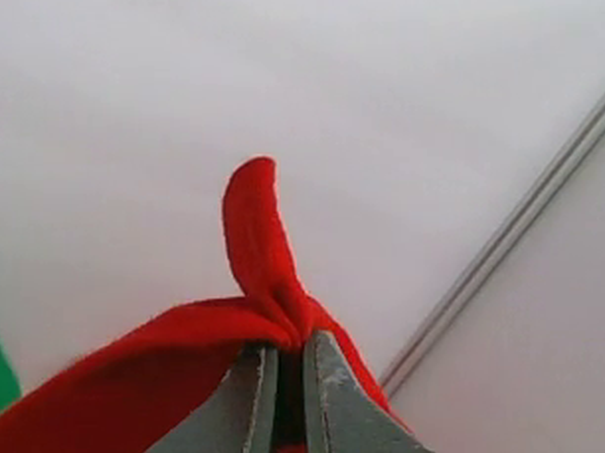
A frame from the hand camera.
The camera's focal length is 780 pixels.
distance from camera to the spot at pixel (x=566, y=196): 1114 mm.
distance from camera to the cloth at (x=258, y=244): 144 mm.
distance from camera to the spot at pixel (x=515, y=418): 1075 mm.
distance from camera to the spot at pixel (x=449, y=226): 1090 mm.
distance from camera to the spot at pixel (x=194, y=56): 775 mm.
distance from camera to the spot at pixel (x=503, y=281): 1154 mm.
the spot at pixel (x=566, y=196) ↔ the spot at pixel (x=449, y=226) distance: 180 mm.
